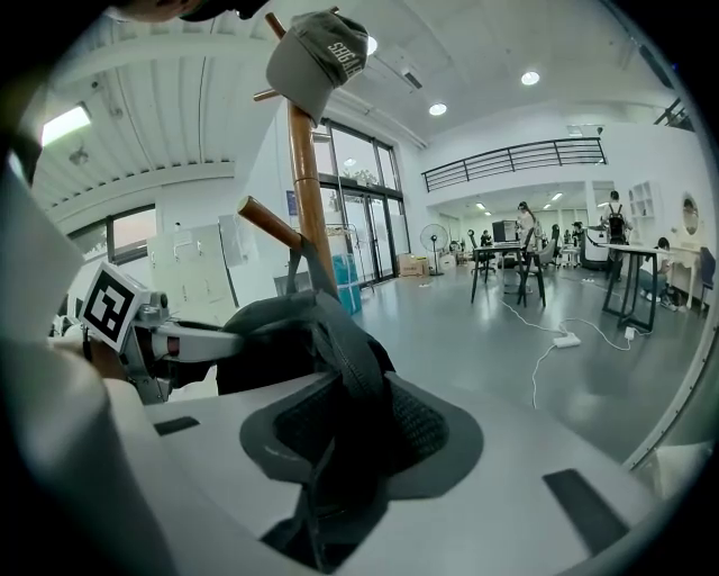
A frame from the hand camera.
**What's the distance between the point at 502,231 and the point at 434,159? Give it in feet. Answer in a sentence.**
A straight line from the point at 502,231 to the point at 434,159 would be 12ft long.

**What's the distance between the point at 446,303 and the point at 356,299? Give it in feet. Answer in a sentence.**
A straight line from the point at 446,303 to the point at 356,299 would be 4ft long.

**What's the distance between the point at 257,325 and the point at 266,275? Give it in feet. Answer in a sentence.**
A straight line from the point at 257,325 to the point at 266,275 would be 7ft long.

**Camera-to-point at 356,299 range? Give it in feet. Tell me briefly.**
The point at 356,299 lies at roughly 8ft from the camera.

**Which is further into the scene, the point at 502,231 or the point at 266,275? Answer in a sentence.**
From the camera's viewpoint, the farther of the point at 502,231 and the point at 266,275 is the point at 502,231.

